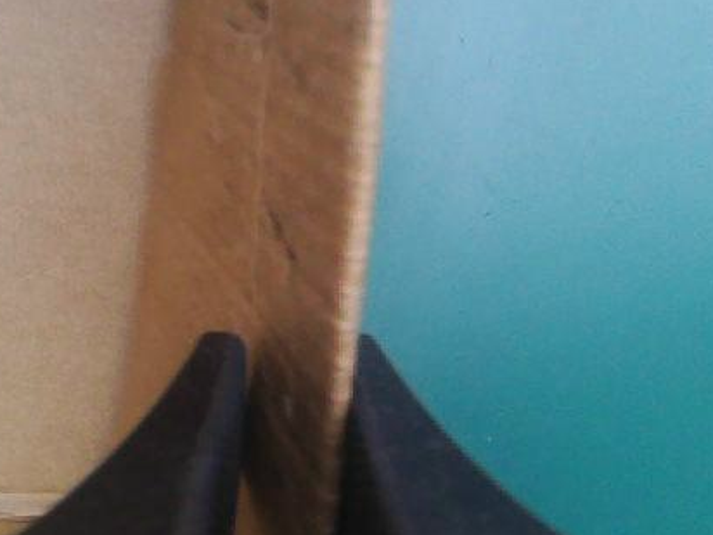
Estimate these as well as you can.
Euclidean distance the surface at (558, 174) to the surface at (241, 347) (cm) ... 12.1
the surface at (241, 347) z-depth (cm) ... 11.4
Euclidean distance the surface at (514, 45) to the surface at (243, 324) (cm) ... 10.6
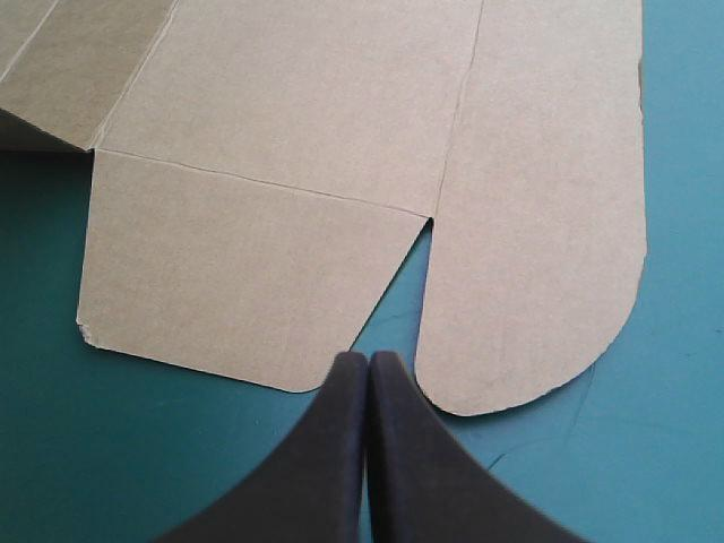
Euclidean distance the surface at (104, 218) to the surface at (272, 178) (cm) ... 7.8
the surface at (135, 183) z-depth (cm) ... 26.4
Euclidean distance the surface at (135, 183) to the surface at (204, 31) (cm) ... 10.0
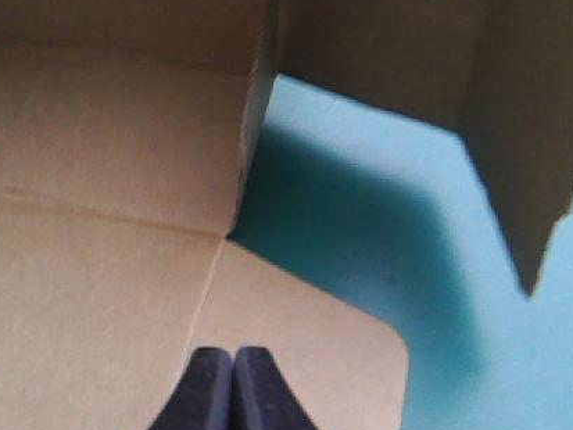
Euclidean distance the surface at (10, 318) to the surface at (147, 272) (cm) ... 6.0
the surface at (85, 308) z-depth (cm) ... 28.1
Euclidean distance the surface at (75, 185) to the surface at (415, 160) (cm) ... 16.3
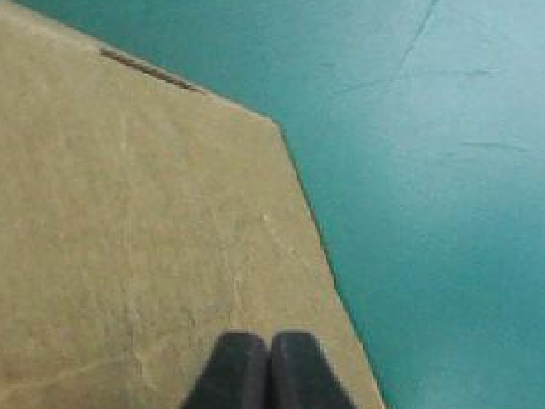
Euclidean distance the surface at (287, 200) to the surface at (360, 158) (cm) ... 3.1
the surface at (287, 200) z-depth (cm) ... 25.2
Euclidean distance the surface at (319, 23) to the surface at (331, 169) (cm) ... 4.6
